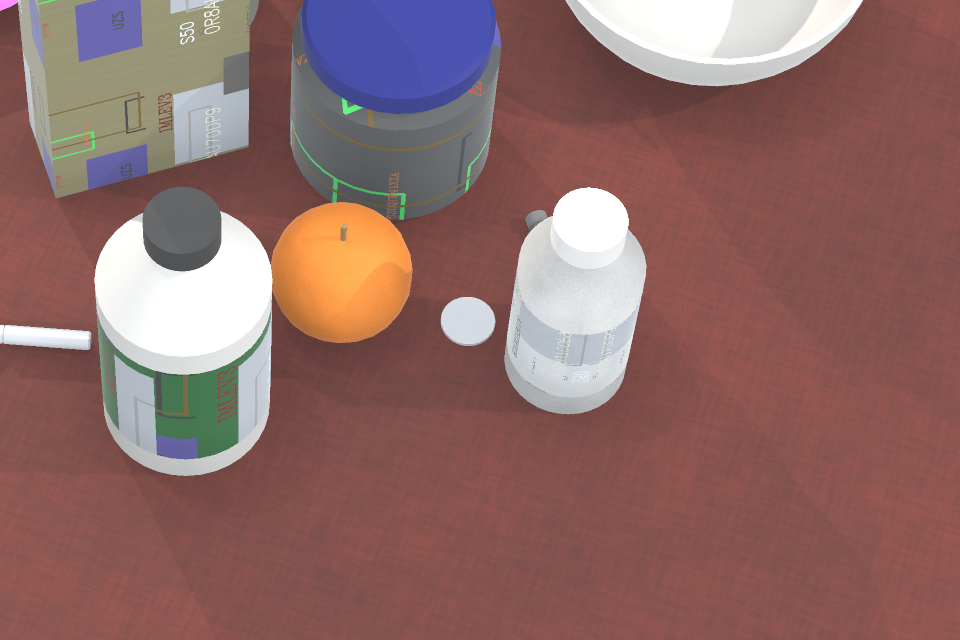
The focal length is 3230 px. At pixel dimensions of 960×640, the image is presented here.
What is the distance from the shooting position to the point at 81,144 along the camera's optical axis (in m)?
1.368

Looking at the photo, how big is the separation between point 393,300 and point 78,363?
0.137m

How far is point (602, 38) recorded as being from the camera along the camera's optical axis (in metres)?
1.405

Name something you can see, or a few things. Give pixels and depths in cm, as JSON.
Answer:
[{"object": "bottle", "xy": [575, 304], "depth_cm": 129.0}, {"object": "coin", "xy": [467, 321], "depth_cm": 137.9}]

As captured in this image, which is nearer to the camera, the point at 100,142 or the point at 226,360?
the point at 226,360

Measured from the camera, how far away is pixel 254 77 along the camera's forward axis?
56.55 inches

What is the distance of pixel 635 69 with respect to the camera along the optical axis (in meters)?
1.452

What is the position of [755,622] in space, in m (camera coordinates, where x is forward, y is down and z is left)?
(1.319, 0.124, -0.113)

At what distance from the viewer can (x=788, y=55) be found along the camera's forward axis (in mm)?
1390

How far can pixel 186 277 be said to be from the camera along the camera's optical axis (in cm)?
123.5

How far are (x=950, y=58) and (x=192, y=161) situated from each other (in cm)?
34.8

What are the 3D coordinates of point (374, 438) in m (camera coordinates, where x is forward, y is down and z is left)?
(1.350, 0.050, 0.044)

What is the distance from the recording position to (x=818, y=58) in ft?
4.796

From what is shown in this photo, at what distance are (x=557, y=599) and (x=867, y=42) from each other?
1.043 ft

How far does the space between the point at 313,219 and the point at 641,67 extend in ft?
0.556

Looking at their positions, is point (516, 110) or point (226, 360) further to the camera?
point (516, 110)

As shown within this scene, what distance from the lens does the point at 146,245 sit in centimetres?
123.0
